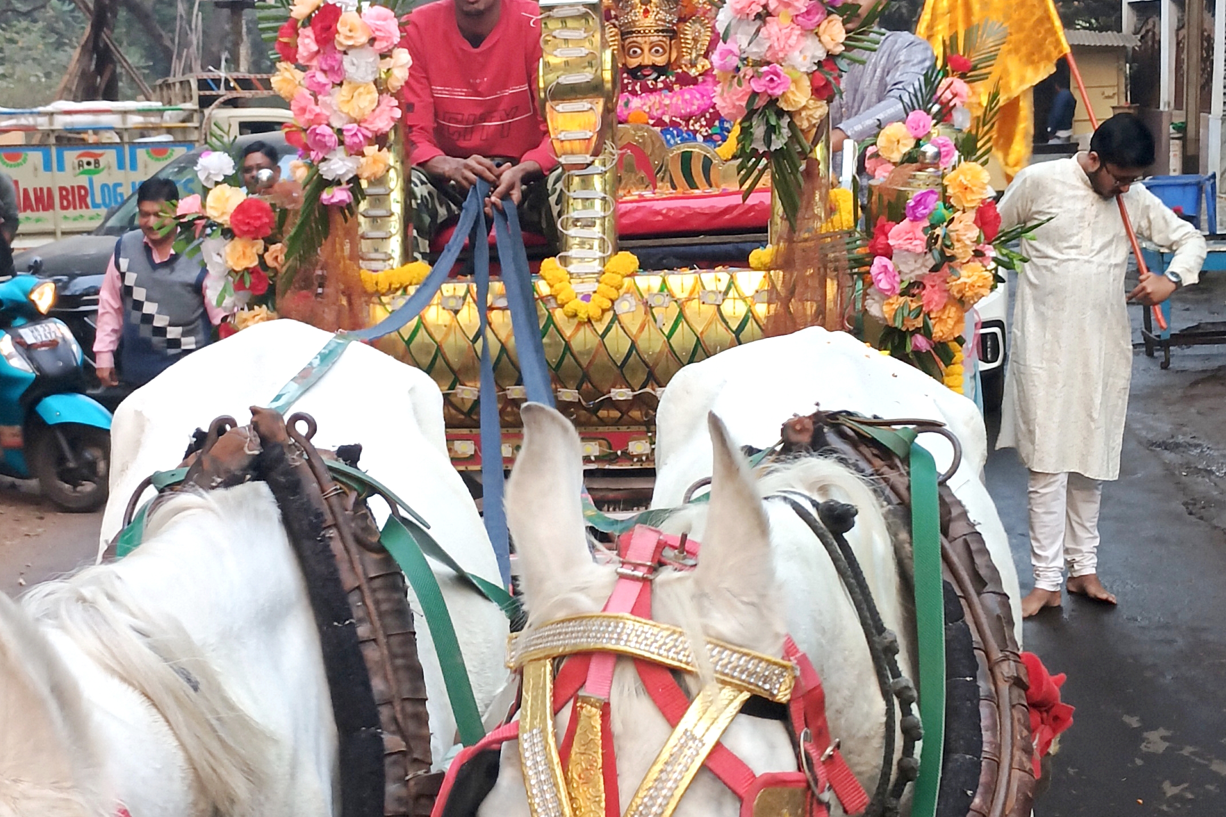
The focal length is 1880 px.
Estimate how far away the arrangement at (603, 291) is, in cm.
400.0
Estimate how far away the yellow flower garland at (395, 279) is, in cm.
405.0
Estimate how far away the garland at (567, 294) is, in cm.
400.0
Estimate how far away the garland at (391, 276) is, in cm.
405.0
